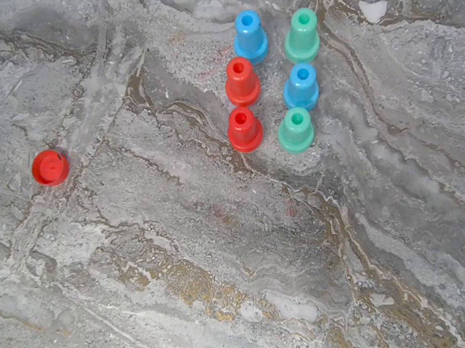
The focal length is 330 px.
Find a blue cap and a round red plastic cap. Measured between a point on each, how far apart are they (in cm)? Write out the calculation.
Blue cap: pixel (252, 38), depth ≈ 23.1 cm
Round red plastic cap: pixel (50, 165), depth ≈ 26.1 cm
Gap in the image plane ≈ 17.9 cm
Depth gap = 26.1 - 23.1 = 3.0 cm
Distance = √(gap in the image plane² + depth gap²) = √(17.9² + 3.0²) = 18.1 cm
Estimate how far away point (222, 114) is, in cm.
25.6
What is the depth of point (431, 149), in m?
0.24
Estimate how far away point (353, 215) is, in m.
0.24
